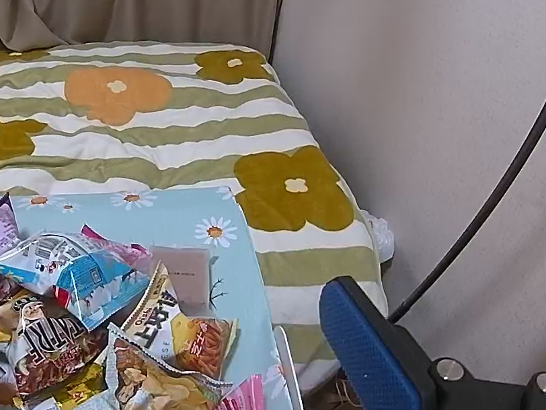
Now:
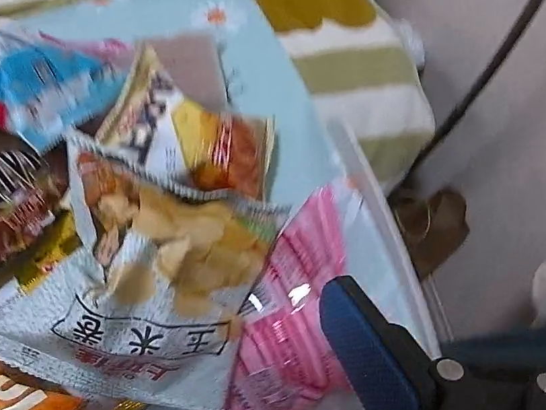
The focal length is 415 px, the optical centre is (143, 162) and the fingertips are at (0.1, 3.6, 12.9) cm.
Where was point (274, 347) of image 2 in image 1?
out of view
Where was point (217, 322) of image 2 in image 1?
out of view
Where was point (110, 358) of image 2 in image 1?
out of view
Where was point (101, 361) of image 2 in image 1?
out of view
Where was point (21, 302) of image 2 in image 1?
out of view
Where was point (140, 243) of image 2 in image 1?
[144, 395]
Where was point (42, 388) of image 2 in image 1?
out of view
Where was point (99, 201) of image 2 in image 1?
[124, 369]
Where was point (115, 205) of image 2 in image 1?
[133, 373]
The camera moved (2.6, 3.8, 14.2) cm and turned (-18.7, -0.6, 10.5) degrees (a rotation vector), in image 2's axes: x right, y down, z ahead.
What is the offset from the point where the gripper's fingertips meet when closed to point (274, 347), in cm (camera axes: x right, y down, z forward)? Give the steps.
Match in image 1: out of view, so can't triangulate
Depth ≈ 16.2 cm
Right of the camera ≈ 5.7 cm
Down from the camera ≈ 8.1 cm
From the fingertips = (right, down, depth) − fingertips = (5.7, 8.1, 16.2) − (0.1, 3.6, 12.9) = (5.6, 4.5, 3.3) cm
If I closed now, would that point be between the fingertips? no
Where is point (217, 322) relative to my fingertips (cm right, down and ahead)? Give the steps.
Match in image 1: out of view, so can't triangulate
Depth ≈ 15.9 cm
Right of the camera ≈ 3.0 cm
Down from the camera ≈ 6.5 cm
From the fingertips = (right, down, depth) − fingertips = (3.0, 6.5, 15.9) − (0.1, 3.6, 12.9) = (2.9, 2.9, 3.0) cm
If I closed now, would that point be between the fingertips? no
